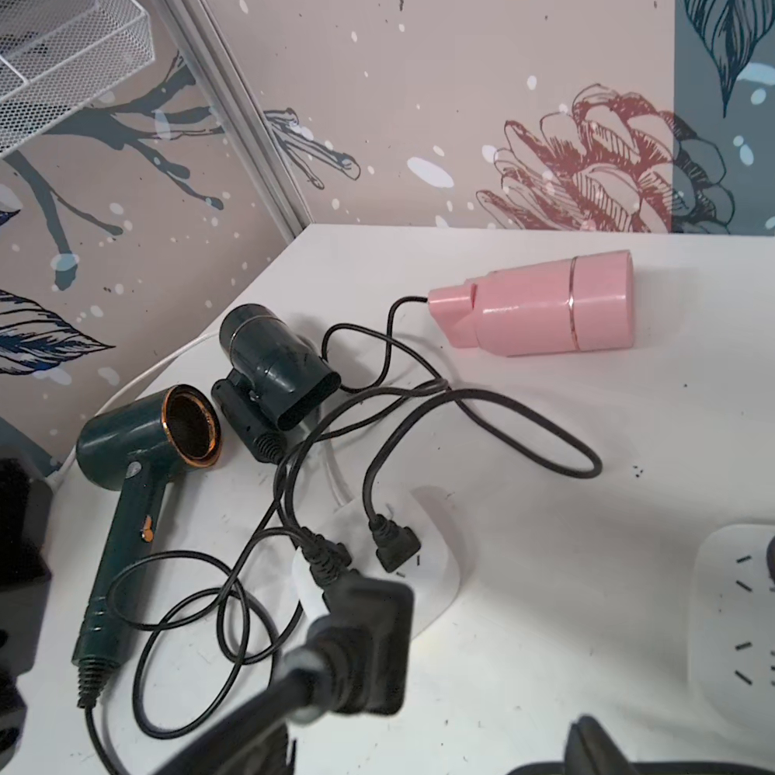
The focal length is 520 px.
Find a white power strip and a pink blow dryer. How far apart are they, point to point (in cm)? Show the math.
White power strip: pixel (764, 672), depth ≈ 23.3 cm
Pink blow dryer: pixel (551, 307), depth ≈ 39.2 cm
Gap across the image ≈ 19.9 cm
Depth gap = 39.2 − 23.3 = 15.9 cm
Distance = √(gap across the image² + depth gap²) = √(19.9² + 15.9²) = 25.5 cm
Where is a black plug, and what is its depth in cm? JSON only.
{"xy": [396, 540], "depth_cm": 32.1}
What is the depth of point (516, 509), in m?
0.362
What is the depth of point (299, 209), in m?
0.799
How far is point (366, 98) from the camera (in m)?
0.606
